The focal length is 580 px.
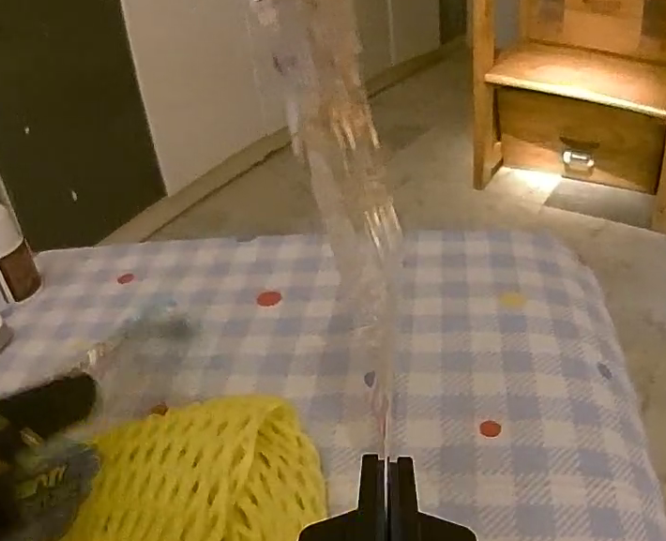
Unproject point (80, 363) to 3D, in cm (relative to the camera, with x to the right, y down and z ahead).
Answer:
(-14.8, 5.0, 31.2)

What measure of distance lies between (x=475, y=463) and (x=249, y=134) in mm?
1416

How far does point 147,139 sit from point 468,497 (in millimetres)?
1212

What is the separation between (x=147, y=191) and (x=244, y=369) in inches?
43.29

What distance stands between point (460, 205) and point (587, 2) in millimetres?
639

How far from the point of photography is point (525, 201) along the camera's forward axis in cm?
125.8

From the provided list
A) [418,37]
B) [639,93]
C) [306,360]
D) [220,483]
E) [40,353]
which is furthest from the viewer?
[418,37]

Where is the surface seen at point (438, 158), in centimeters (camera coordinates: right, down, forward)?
(27.4, -29.9, 149.8)

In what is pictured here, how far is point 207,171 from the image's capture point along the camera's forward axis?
1440mm

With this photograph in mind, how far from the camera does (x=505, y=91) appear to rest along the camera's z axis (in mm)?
1283

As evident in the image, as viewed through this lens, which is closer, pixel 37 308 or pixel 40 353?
pixel 40 353

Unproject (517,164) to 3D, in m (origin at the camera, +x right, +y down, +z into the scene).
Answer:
(0.453, -0.271, 1.377)

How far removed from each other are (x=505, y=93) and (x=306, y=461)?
1.260 metres

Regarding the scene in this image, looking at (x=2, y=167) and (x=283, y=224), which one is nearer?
(x=2, y=167)

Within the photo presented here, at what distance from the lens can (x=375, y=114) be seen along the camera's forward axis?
6.023ft

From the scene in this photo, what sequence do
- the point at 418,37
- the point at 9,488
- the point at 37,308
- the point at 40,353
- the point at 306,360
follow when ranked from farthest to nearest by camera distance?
the point at 418,37 → the point at 37,308 → the point at 40,353 → the point at 306,360 → the point at 9,488

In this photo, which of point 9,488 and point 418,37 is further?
point 418,37

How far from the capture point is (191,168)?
1.394 m

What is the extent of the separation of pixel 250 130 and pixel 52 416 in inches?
56.73

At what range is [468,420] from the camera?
0.796 feet

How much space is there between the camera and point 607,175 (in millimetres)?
1246

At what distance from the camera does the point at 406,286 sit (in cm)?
33.1

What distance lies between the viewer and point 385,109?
1.858 meters
